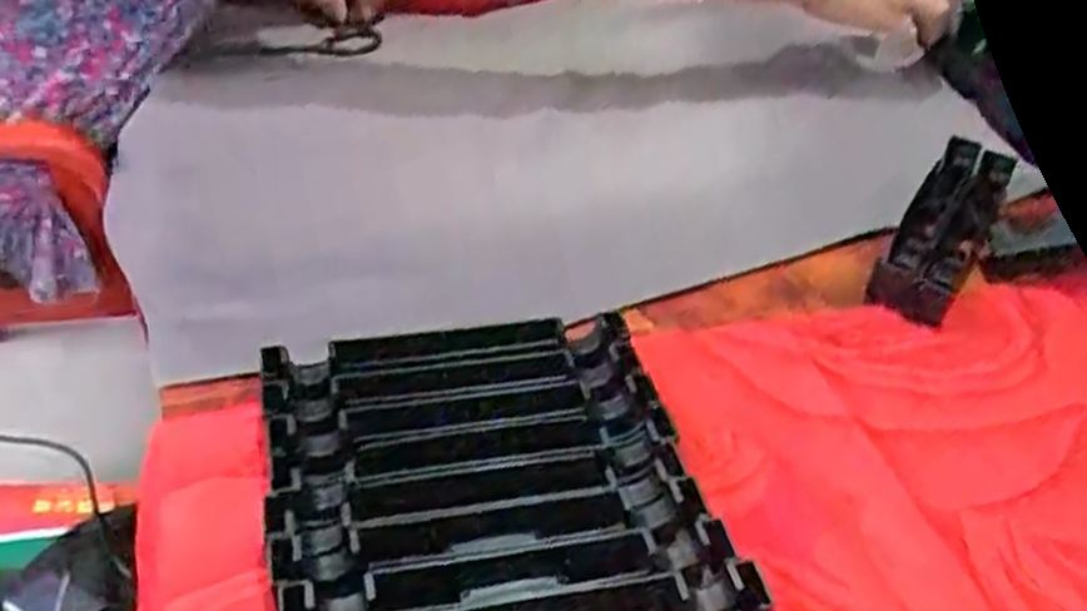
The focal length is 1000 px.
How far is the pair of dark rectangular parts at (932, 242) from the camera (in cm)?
67.8
